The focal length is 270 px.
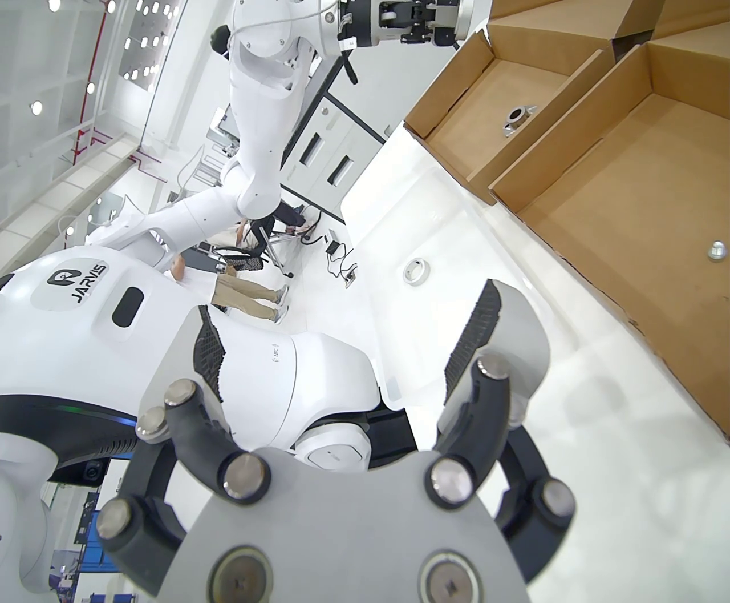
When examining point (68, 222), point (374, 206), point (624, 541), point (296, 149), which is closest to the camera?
point (624, 541)

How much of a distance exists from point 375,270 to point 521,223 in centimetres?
25.5

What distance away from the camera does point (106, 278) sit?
34.2cm

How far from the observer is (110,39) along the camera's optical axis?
462.8 cm

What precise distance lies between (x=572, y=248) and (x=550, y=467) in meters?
0.233

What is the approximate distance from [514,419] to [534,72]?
60.2 cm

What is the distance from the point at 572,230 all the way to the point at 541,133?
13.5cm

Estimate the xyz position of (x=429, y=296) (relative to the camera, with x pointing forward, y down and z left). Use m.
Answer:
(0.450, 0.005, -0.126)

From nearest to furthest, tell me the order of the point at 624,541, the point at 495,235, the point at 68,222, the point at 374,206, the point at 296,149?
the point at 624,541
the point at 495,235
the point at 374,206
the point at 296,149
the point at 68,222

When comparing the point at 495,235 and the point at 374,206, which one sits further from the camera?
the point at 374,206

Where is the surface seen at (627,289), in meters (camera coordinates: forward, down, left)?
(0.241, -0.004, -0.264)

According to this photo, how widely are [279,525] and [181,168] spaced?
7.794 meters

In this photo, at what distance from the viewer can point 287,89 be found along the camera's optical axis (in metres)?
0.375

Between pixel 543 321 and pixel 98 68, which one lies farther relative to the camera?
pixel 98 68

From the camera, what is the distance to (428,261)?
1.566ft

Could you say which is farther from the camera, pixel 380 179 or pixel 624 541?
pixel 380 179

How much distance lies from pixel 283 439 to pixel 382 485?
1.543 ft

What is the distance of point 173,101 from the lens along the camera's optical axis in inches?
217.46

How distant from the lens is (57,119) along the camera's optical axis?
465.0cm

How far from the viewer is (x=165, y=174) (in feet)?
20.650

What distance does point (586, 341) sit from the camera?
0.856 feet

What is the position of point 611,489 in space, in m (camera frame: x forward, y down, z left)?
(0.208, 0.168, -0.224)

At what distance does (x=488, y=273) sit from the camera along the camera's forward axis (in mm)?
374
